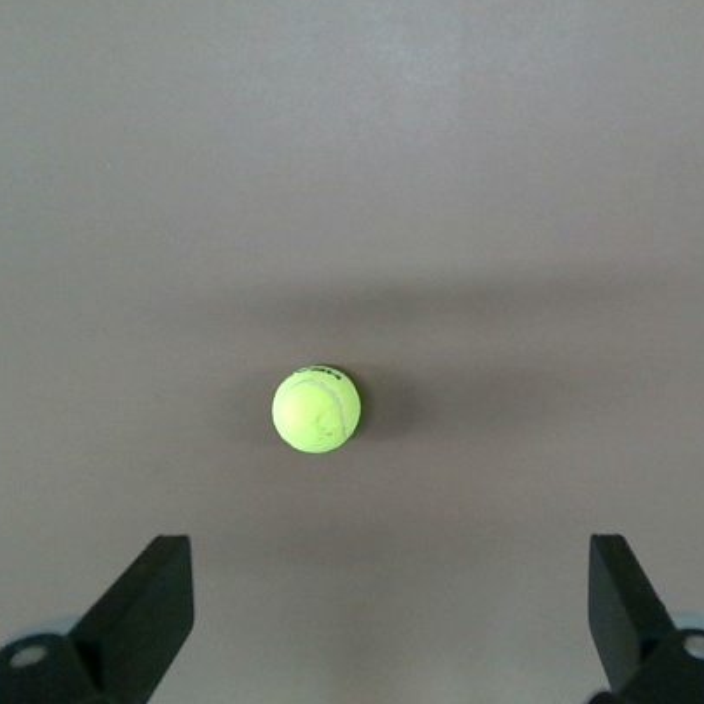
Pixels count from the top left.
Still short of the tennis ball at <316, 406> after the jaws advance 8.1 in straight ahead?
yes
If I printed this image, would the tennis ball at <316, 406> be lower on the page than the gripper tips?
no
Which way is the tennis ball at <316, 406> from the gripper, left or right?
left
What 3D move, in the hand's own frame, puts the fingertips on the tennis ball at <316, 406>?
left: 3.0 in, down: 1.8 in and forward: 12.4 in
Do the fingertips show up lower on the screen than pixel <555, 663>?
no
